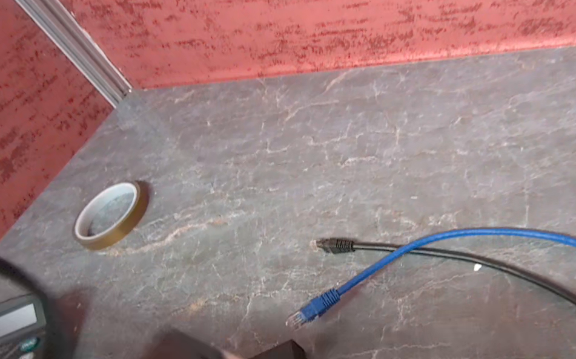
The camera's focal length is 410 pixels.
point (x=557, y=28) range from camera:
438 millimetres
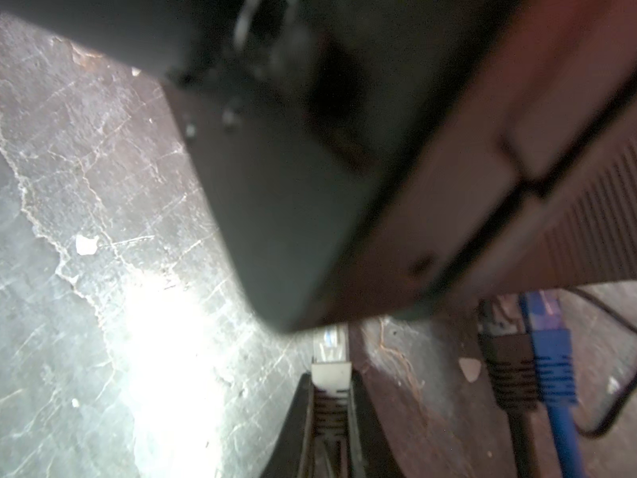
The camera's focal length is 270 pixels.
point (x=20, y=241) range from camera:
109 millimetres
